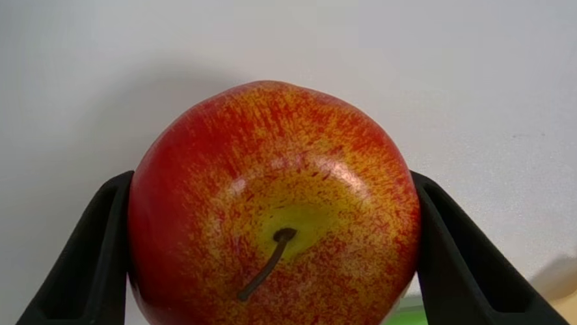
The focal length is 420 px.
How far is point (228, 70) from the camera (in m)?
0.15
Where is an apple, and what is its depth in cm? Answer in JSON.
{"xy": [275, 216], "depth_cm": 8.7}
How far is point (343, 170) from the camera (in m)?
0.09
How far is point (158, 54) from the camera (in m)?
0.15
